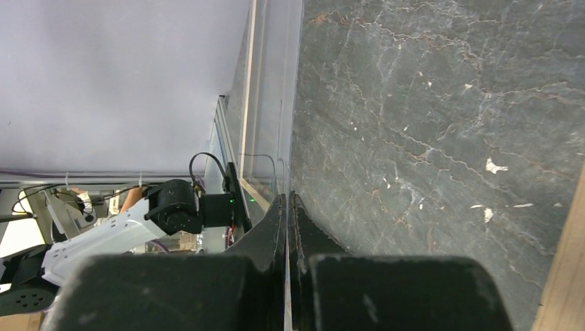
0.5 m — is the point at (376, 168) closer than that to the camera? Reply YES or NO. YES
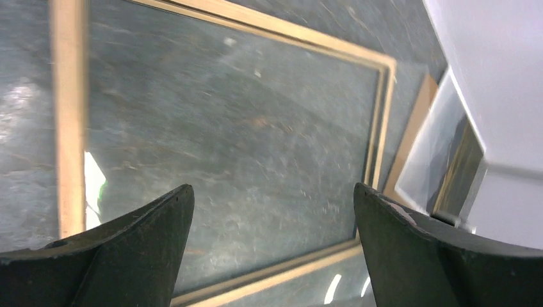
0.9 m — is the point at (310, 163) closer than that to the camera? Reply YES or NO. YES
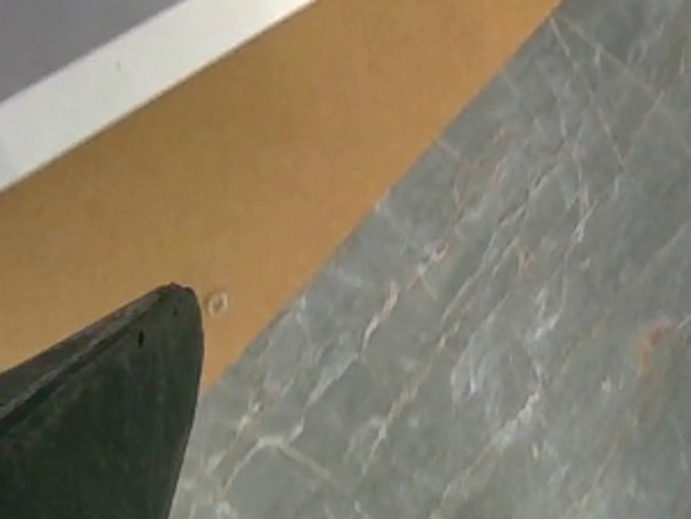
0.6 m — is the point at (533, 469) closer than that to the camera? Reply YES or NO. YES
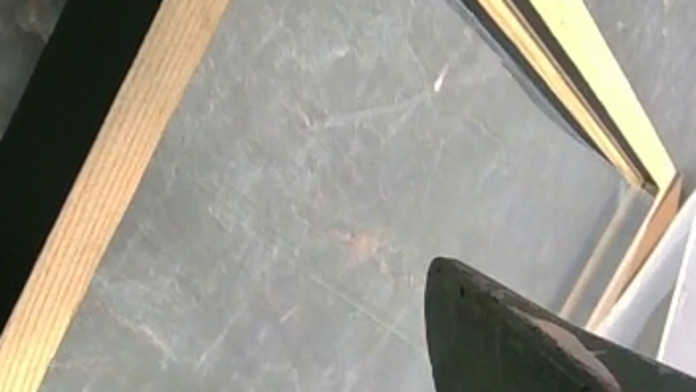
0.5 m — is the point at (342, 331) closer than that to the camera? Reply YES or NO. YES
